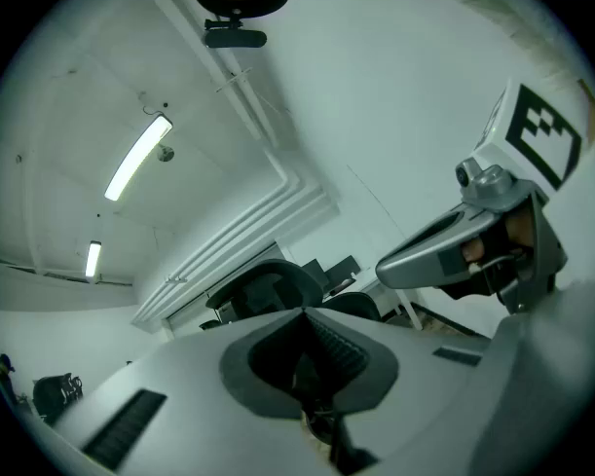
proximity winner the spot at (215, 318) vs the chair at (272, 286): the chair at (272, 286)
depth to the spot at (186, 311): 8.2 ft
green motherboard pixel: not in frame
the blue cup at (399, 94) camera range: not in the image
